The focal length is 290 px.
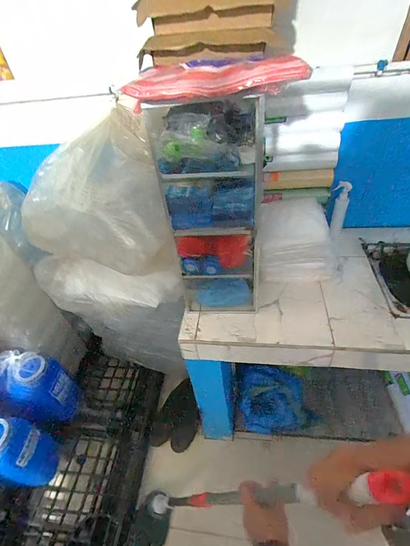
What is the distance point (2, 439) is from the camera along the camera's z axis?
1.043 metres

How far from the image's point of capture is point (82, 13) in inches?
44.42

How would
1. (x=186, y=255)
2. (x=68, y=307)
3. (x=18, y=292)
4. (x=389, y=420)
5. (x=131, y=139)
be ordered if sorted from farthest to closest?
(x=389, y=420) → (x=18, y=292) → (x=68, y=307) → (x=131, y=139) → (x=186, y=255)

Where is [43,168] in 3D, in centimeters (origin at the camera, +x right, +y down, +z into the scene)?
(-59.3, -38.3, 104.8)

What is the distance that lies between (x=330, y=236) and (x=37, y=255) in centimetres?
128.2

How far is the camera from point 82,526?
1184 millimetres

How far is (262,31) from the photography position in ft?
2.557

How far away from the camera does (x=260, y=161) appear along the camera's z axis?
1074 mm

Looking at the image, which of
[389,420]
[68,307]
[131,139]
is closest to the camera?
[131,139]

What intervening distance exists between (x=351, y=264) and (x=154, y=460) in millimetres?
1355

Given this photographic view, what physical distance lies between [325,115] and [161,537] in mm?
1801

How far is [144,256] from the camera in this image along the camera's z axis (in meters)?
0.826

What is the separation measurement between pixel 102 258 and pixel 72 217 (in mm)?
147

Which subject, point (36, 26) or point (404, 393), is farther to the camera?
point (404, 393)

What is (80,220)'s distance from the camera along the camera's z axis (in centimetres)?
82.0

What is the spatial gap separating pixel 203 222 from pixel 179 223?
62 mm

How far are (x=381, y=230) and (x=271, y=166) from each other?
59.5 centimetres

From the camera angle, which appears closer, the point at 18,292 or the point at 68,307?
the point at 68,307

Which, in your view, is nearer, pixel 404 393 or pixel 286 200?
pixel 286 200

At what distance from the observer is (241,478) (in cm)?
152.0

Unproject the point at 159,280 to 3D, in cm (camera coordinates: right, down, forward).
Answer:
(-14.9, 2.3, 93.5)

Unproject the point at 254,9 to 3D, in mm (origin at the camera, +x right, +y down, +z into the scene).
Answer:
(121, -649, 702)

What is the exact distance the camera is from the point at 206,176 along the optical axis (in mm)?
660
